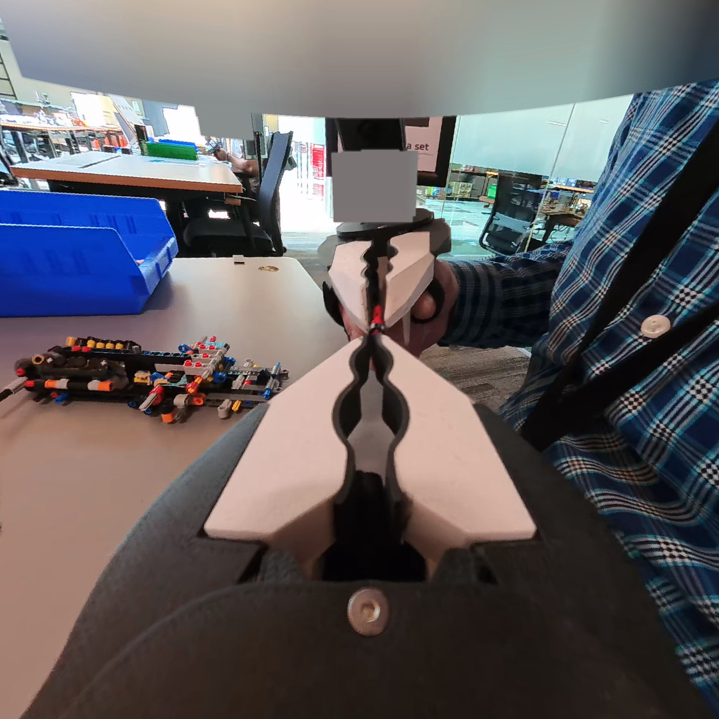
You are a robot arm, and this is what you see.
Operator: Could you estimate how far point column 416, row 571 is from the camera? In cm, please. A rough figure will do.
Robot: Measured from the camera, point column 416, row 571 is 18 cm away.
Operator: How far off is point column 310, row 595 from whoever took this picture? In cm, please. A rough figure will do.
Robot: Along the camera's viewing axis, point column 310, row 595 is 5 cm out.
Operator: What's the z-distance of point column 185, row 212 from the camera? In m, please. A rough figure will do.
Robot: The estimated depth of point column 185, row 212 from the camera is 2.17 m.
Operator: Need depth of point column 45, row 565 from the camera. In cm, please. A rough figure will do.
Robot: The camera is separated from point column 45, row 565 by 18 cm.
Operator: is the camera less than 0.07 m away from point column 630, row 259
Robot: Nope
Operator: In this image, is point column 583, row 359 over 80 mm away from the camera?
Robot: Yep
